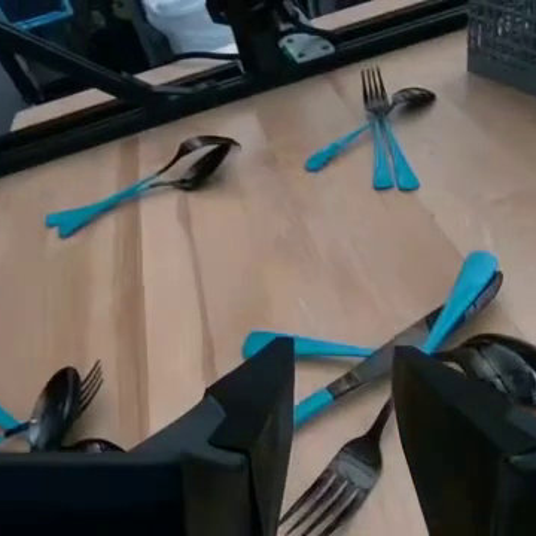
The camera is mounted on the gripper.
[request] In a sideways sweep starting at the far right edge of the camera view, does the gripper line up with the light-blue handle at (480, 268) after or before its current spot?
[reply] Before.
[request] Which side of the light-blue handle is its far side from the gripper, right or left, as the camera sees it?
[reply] Right.
